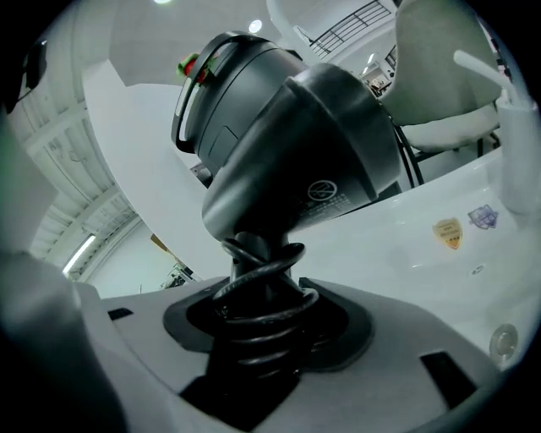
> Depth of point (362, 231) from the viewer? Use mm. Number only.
186
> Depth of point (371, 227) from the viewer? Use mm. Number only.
174
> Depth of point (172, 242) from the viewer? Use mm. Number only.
332
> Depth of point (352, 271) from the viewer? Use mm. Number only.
163
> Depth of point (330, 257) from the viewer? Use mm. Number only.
210
